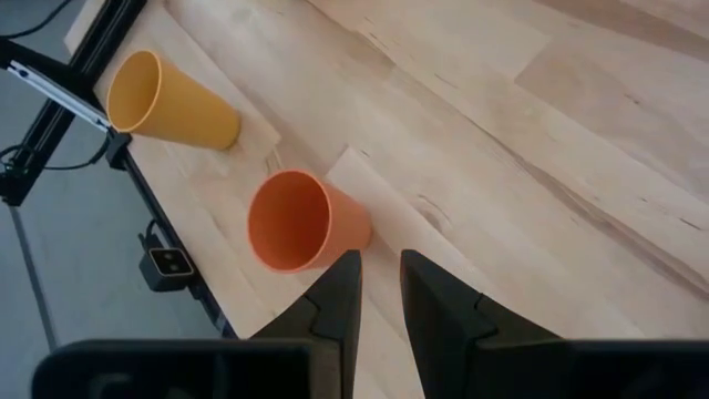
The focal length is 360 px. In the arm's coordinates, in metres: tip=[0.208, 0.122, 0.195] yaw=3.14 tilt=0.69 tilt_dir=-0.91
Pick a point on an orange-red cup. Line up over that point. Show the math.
Orange-red cup: at (308, 222)
Where the gripper would land: (479, 262)
Error right in the picture ≈ -0.146 m
Error up in the picture ≈ 0.037 m
Picture right, in the arm's axes = (cos(yaw), sin(yaw)) = (cos(3.14), sin(3.14)) = (-1.000, 0.002)
Picture up, in the arm's axes = (-sin(yaw), cos(yaw)) = (-0.002, -1.000)
Move = error right × picture right + error up × picture up = -0.146 × (-1.000, 0.002) + 0.037 × (-0.002, -1.000) = (0.146, -0.037) m
New position = tip + move = (0.208, 0.122) + (0.146, -0.037) = (0.354, 0.085) m
Distance to move = √(0.146² + (-0.037)²) = 0.151 m
Already lined up (within 0.02 m)? 0.151 ≥ 0.02, so no
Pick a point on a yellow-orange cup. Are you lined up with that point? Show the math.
Yellow-orange cup: at (163, 106)
Where the gripper would land: (479, 262)
Error right in the picture ≈ -0.269 m
Error up in the picture ≈ 0.149 m
Picture right, in the arm's axes = (cos(yaw), sin(yaw)) = (cos(3.14), sin(3.14)) = (-1.000, 0.002)
Picture up, in the arm's axes = (-sin(yaw), cos(yaw)) = (-0.002, -1.000)
Move = error right × picture right + error up × picture up = -0.269 × (-1.000, 0.002) + 0.149 × (-0.002, -1.000) = (0.269, -0.150) m
New position = tip + move = (0.208, 0.122) + (0.269, -0.150) = (0.477, -0.028) m
Distance to move = √(0.269² + (-0.150)²) = 0.308 m
Lined up (within 0.02 m)? 0.308 ≥ 0.02, so no
